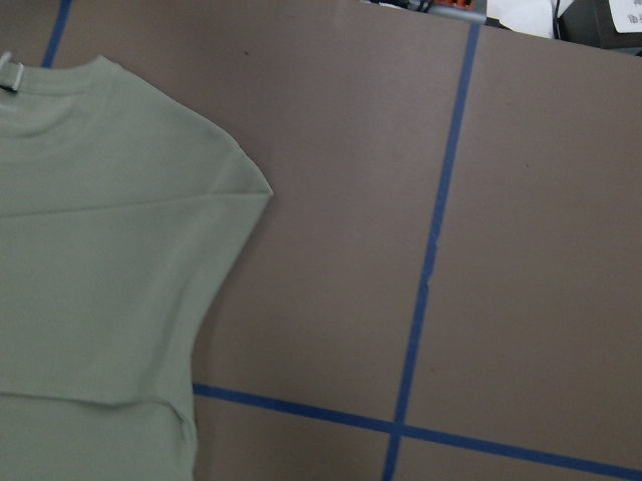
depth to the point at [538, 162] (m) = 0.445
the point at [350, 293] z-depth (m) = 0.424
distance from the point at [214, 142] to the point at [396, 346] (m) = 0.254
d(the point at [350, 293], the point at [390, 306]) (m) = 0.038
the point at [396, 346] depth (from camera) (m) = 0.419
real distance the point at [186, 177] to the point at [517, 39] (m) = 0.352
